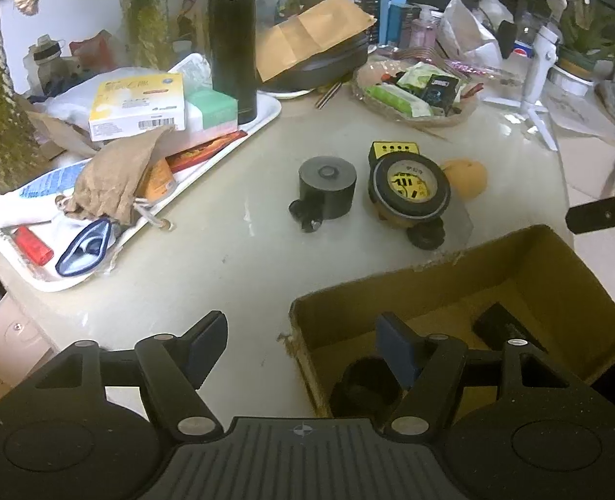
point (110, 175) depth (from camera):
0.305 metres.
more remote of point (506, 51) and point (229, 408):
Point (506, 51).
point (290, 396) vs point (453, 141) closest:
Point (290, 396).
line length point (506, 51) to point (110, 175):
1.172 metres.
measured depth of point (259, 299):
0.309 metres.
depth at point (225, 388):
0.252 metres.
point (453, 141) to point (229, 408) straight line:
0.474 metres.
